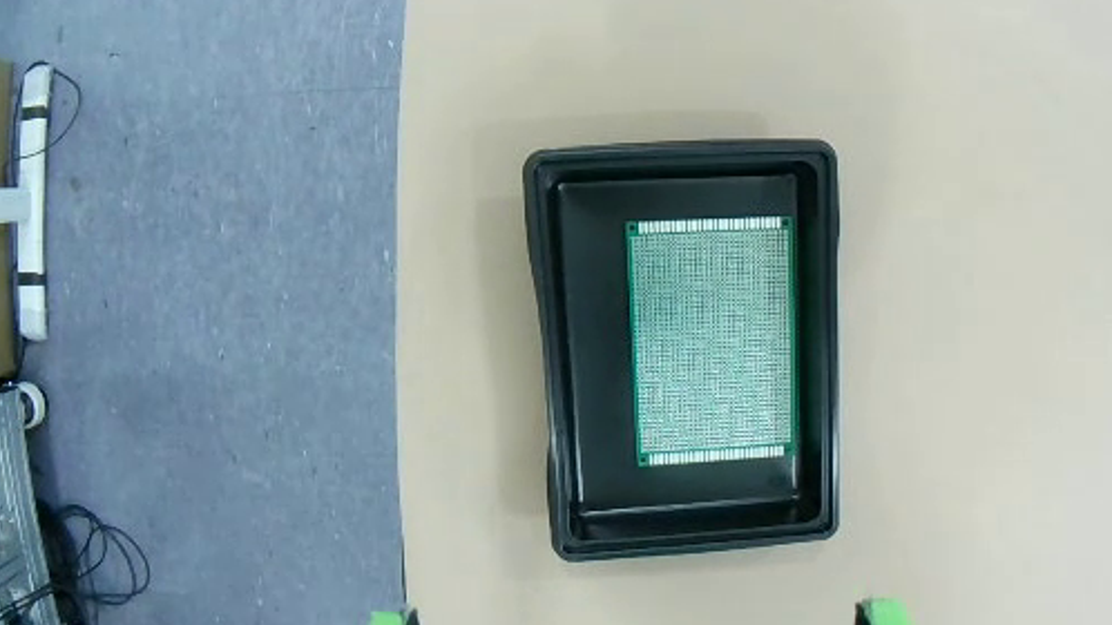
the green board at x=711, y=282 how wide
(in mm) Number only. 79
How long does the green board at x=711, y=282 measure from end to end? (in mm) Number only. 119
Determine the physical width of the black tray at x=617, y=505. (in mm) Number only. 131
